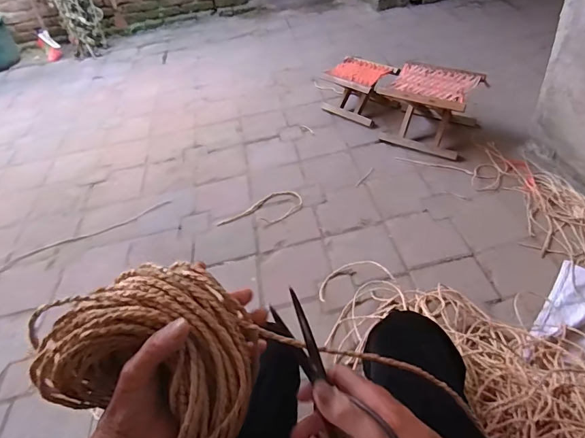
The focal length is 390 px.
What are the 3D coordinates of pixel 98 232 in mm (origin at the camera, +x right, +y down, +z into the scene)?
(-659, 39, 1420)

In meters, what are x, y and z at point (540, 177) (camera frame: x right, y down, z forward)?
(0.905, -0.153, 1.320)

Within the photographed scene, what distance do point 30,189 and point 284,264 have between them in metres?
1.134

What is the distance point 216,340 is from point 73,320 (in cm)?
11.7

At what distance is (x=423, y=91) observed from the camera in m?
1.343

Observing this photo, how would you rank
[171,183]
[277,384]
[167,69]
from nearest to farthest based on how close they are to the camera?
[277,384] → [171,183] → [167,69]

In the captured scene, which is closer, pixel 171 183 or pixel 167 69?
pixel 171 183

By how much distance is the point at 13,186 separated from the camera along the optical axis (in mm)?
1684

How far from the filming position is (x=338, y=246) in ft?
3.939

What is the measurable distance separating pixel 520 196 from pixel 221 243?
100.8 centimetres

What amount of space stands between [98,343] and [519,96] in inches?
81.58

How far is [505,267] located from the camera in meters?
1.086

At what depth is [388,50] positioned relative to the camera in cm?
217.0

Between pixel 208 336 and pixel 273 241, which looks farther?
pixel 273 241

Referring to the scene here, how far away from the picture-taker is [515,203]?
122.8 centimetres

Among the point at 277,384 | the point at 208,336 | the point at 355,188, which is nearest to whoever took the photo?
the point at 208,336

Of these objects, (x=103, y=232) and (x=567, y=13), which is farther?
(x=103, y=232)

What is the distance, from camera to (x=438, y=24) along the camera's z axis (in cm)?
225.8

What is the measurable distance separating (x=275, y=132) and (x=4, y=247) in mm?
1067

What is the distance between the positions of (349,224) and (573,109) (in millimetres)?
816

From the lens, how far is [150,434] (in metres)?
0.340

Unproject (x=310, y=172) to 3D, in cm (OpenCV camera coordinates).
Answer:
(7.2, -18.4, 147.7)

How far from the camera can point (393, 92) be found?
4.573ft
